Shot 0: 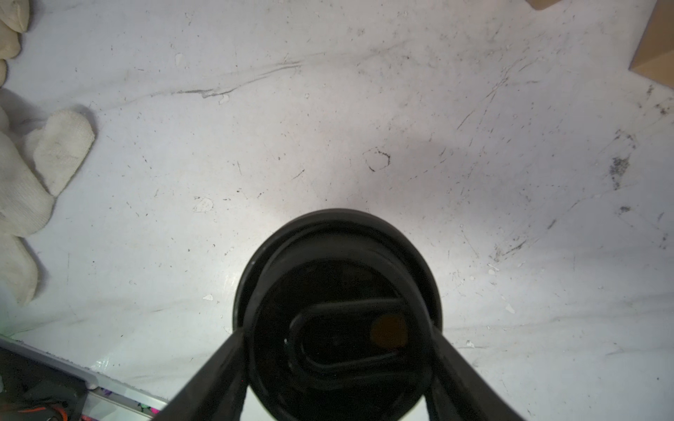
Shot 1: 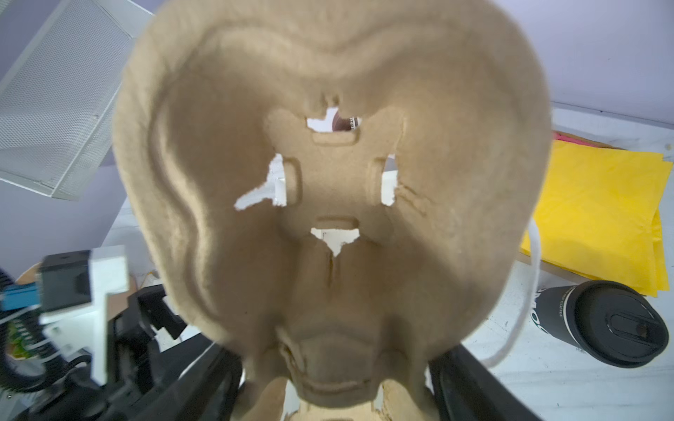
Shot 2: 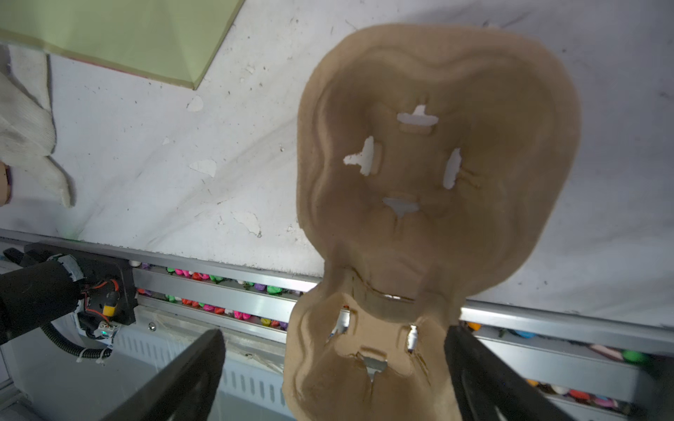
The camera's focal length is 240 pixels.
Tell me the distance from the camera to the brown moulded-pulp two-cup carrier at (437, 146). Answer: 12.5 cm
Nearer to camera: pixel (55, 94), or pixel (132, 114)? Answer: pixel (132, 114)
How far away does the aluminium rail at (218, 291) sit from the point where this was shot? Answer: 22.0 cm
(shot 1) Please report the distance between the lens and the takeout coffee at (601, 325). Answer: 27.1 cm
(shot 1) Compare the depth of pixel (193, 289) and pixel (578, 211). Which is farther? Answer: pixel (578, 211)
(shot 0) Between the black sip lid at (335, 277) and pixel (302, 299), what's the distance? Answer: 1.5 cm
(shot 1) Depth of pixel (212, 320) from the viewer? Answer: 6.9 cm
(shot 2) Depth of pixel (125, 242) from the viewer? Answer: 24.9 cm
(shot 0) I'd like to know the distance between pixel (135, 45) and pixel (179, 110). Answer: 7.0 cm
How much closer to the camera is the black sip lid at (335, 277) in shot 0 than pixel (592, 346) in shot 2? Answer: 4.4 cm
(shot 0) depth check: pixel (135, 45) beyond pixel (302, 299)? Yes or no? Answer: yes
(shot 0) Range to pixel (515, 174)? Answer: 21.3 cm
